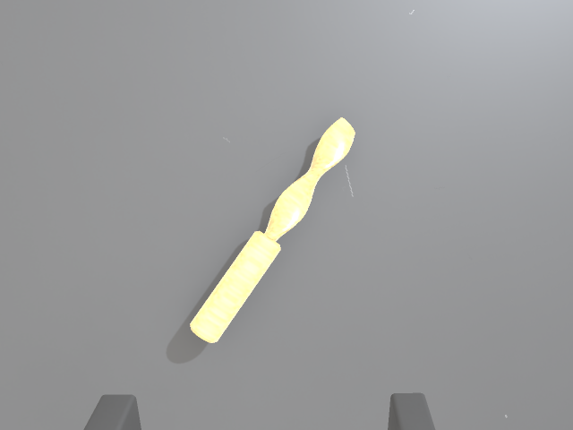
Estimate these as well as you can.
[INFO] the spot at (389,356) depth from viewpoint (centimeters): 15.9
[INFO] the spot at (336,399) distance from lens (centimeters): 15.6
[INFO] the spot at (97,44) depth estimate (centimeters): 14.2
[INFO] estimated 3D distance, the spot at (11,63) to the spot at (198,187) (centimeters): 6.0
